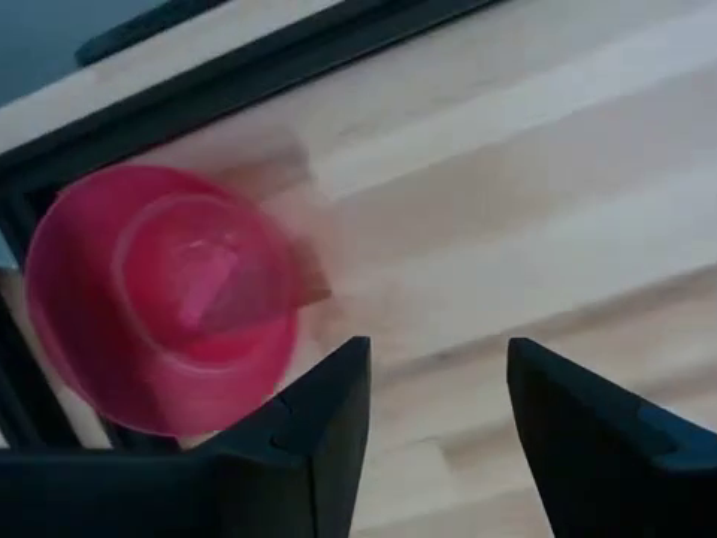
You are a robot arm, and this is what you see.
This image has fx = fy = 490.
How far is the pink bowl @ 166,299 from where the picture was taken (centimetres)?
It's roughly 24.7cm from the lens.
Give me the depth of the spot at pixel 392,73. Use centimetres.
The camera is 20.8cm from the spot at pixel 392,73.
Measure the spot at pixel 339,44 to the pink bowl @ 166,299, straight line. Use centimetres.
I'd say 14.7cm.
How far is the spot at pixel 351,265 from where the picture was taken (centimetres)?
The spot at pixel 351,265 sits about 23.0cm away.
